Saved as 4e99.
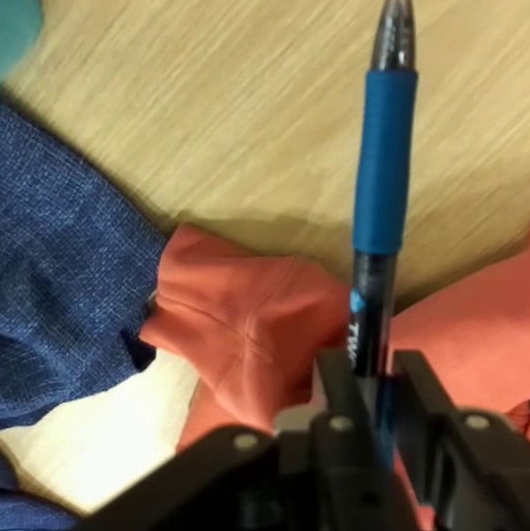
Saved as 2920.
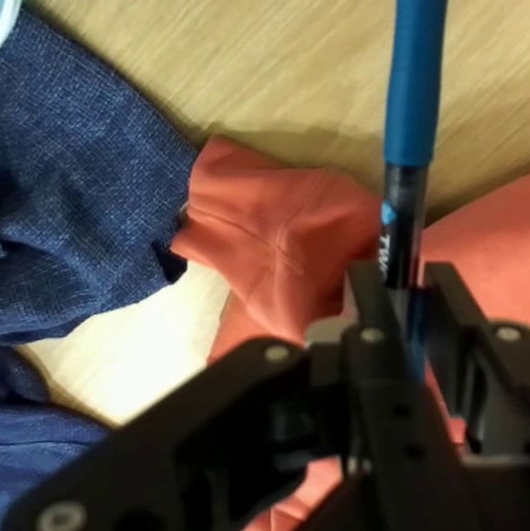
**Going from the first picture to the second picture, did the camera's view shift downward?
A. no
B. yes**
B. yes

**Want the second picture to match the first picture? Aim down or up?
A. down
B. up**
B. up

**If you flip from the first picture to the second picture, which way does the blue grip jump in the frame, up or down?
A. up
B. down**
A. up

